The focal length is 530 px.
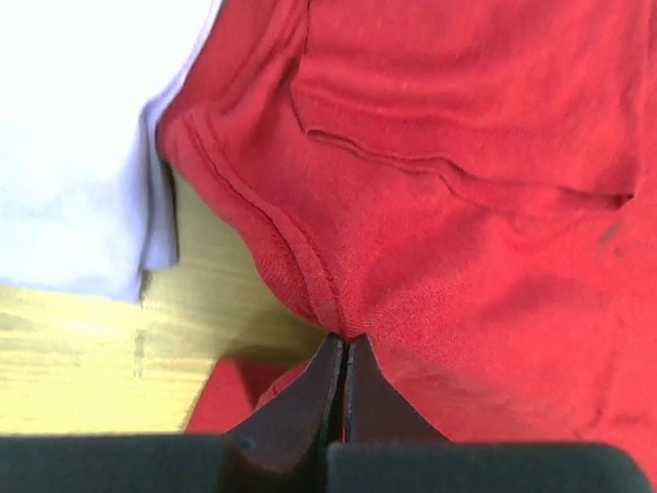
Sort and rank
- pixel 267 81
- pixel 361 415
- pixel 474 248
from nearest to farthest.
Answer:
pixel 361 415 < pixel 267 81 < pixel 474 248

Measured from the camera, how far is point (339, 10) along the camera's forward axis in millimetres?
232

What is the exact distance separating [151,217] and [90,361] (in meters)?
0.080

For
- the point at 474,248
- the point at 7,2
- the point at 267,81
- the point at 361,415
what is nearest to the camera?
the point at 361,415

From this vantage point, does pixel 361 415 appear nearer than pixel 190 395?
Yes

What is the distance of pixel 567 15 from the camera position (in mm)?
249

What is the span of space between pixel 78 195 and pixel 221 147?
5.7 cm

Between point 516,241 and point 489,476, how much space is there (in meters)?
0.250

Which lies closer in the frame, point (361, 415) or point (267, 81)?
point (361, 415)

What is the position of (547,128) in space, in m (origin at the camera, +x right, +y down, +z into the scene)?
(0.109, -0.059, 0.259)

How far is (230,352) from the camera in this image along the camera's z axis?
0.263 metres

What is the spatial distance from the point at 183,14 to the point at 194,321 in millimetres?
133

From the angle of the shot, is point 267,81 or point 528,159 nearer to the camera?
point 267,81

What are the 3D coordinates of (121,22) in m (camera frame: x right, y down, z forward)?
(-0.074, -0.081, 0.200)

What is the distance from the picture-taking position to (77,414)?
25.5 centimetres

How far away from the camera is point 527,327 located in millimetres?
264

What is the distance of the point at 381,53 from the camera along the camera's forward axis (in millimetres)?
237

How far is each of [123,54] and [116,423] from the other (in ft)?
0.554

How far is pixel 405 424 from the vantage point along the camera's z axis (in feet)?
0.261

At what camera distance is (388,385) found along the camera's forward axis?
99 mm

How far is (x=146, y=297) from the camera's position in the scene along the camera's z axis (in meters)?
0.250

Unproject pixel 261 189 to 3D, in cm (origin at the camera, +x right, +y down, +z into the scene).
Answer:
(-2.8, -2.4, 22.5)

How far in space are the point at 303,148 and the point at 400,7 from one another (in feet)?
0.250
